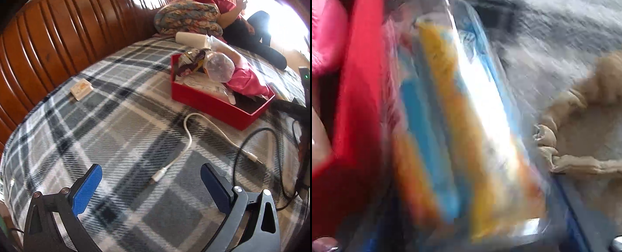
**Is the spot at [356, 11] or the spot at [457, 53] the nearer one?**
spot at [457, 53]

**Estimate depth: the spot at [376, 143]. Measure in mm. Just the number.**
136

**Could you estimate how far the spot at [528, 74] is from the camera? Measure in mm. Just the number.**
157

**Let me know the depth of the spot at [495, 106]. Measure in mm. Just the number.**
83

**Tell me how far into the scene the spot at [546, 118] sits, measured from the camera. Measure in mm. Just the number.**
134

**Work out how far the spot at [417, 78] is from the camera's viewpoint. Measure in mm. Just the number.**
90

